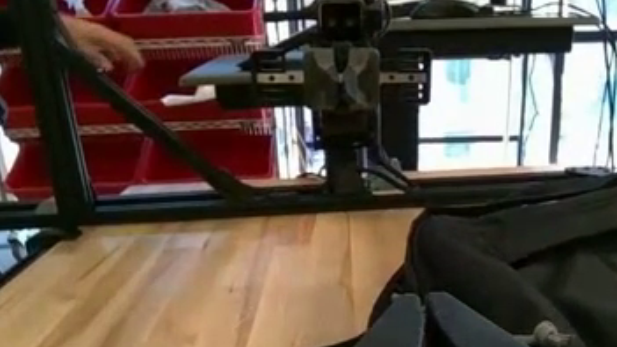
Find the distance between the point at (350, 16) and the camera. roughly 60.1 cm
Not the pixel distance, the real one: how far is the point at (210, 36) from the point at (317, 30)? roughly 196.8 cm
Check which of the point at (210, 36) and the point at (317, 30) is farther from the camera. the point at (210, 36)
Give me the depth of the point at (542, 226). roughly 38.5 cm
From the camera, how far is the point at (461, 129)? roughly 342.5 cm
How far away from the viewer does the point at (236, 210) sit? roughly 76.6 cm
